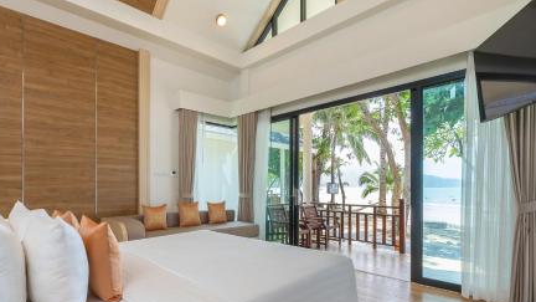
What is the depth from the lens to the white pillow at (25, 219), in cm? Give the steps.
Edge pixels: (15, 233), (44, 209)
Physical span across the view ≈ 18.6 cm
Span in the image = √((44 - 15)² + (233 - 209)²) = 38 px
Focal length ≈ 280 px
Depth = focal length · physical span / span in the image = 280 · 18.6 / 38 = 137.1 cm
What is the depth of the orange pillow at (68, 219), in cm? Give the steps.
Edge pixels: (52, 212), (80, 226)
Physical span across the view ≈ 19.4 cm
Span in the image = √((80 - 52)² + (226 - 212)²) = 31 px
Depth = focal length · physical span / span in the image = 280 · 19.4 / 31 = 175.2 cm
